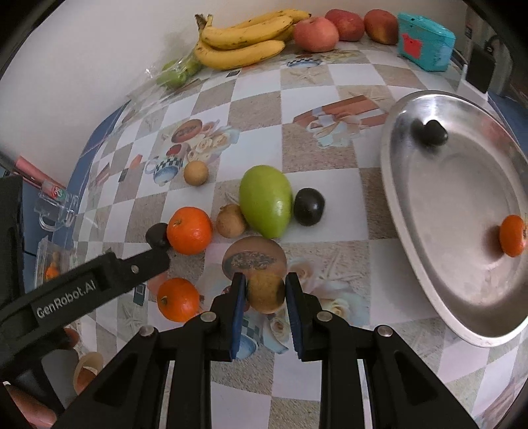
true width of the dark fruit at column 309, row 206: 21 millimetres
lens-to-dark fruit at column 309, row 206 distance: 134 millimetres
